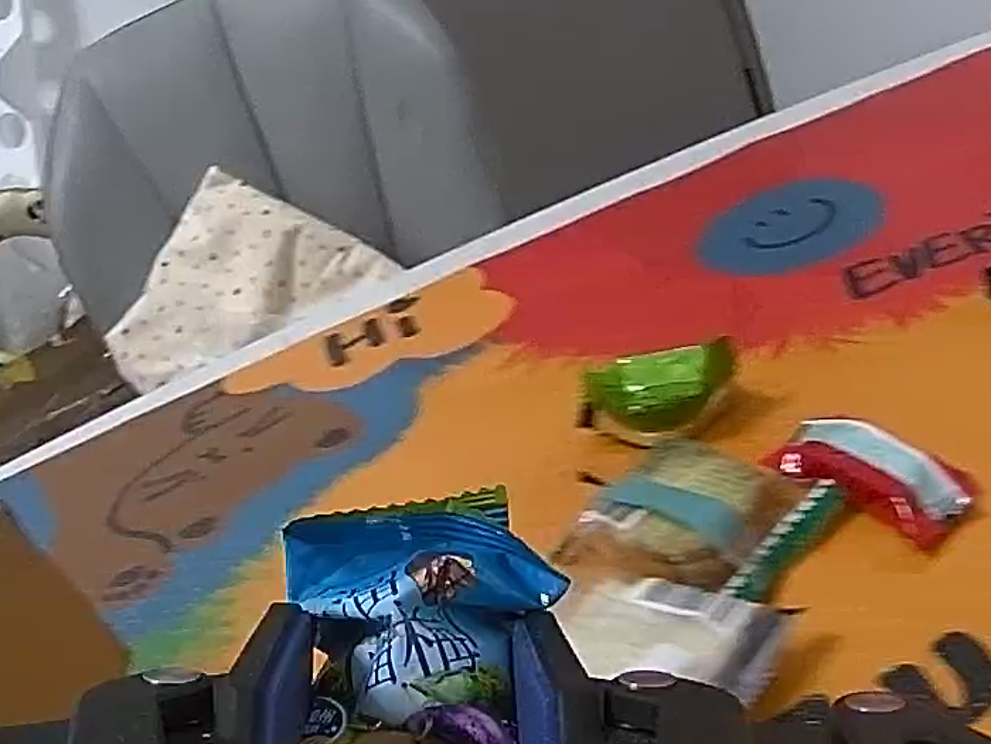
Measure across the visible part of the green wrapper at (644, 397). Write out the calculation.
Physical span ≈ 5.2 cm
Opposite edges: (590, 409), (730, 380)
Span in pixels = √((730 − 590)² + (409 − 380)²) = 143 px
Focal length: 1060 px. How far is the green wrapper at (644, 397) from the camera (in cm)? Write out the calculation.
Distance = focal length × physical span / span in pixels = 1060 × 5.2 / 143 = 38.5 cm
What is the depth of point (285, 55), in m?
1.08
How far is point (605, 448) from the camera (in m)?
0.40
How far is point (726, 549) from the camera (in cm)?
30.1
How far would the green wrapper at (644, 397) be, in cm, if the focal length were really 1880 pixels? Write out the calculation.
Distance = focal length × physical span / span in pixels = 1880 × 5.2 / 143 = 68.4 cm
